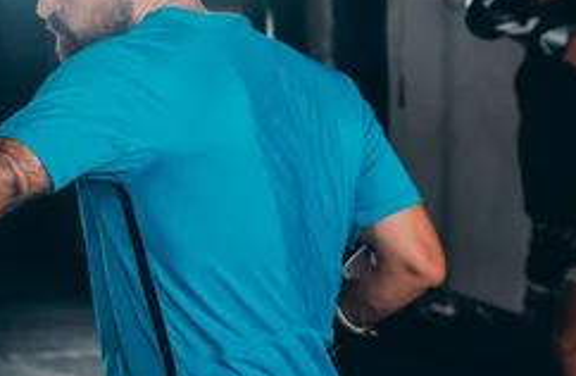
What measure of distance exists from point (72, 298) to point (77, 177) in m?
8.45

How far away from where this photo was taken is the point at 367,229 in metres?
2.90

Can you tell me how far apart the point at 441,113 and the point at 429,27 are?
0.46 metres

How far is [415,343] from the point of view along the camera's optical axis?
9.29 m

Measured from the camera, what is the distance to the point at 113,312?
264 centimetres

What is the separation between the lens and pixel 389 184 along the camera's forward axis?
2.84 metres

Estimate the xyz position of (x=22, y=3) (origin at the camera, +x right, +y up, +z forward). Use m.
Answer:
(-2.22, 1.55, 15.32)

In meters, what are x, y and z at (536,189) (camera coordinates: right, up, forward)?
(0.78, 0.00, 5.87)

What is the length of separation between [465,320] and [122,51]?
7538 millimetres

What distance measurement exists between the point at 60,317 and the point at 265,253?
25.2 ft

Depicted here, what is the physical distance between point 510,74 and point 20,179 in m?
7.42

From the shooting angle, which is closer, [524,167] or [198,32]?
[198,32]

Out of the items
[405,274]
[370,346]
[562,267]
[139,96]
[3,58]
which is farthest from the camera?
[3,58]

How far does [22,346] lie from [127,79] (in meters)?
6.90

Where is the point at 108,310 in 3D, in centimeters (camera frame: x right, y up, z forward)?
(-26, -18, 266)

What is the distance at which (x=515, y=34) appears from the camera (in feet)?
19.1

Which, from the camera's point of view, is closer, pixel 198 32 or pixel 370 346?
pixel 198 32

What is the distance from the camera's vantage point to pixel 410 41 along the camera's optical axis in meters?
9.94

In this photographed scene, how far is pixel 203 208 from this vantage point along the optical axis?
2.53 m

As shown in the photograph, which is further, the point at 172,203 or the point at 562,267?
the point at 562,267

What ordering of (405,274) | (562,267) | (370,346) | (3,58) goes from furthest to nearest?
(3,58) → (370,346) → (562,267) → (405,274)

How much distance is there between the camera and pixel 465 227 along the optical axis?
32.5 feet

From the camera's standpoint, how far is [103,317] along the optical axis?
268cm
